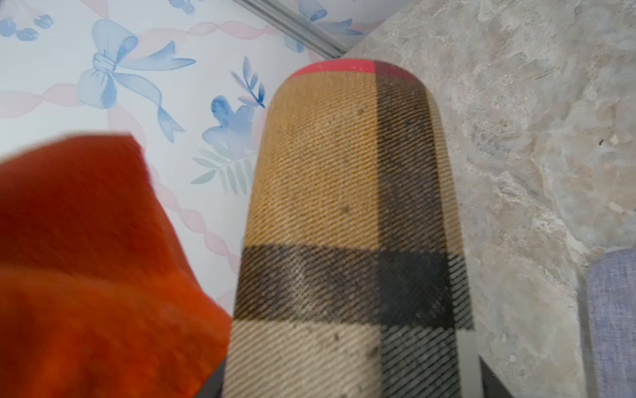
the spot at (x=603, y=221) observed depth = 24.1 cm.
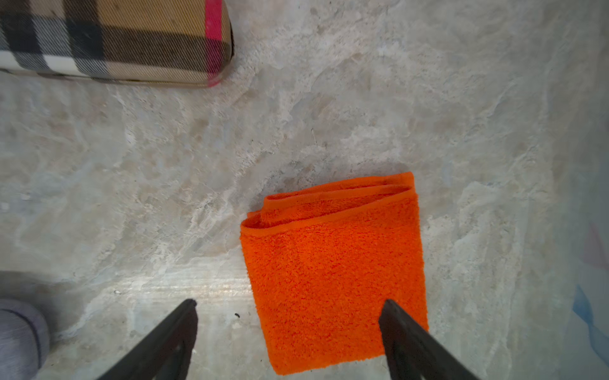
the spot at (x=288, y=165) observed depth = 17.7 cm.
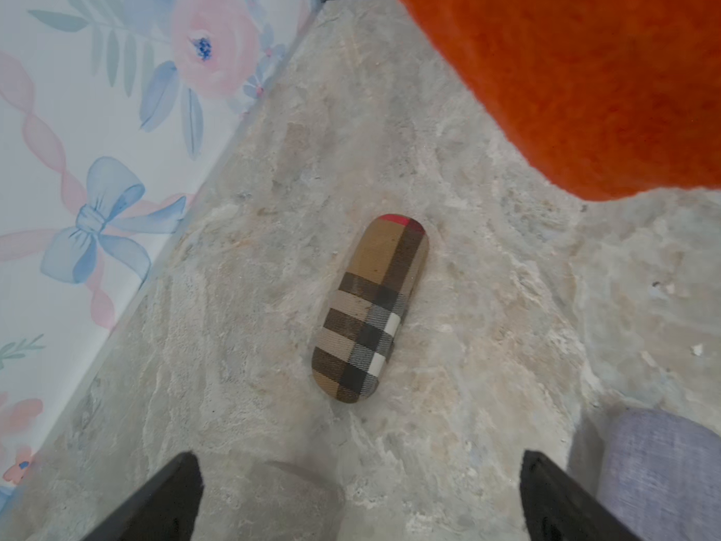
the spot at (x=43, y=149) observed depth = 35.9 cm.
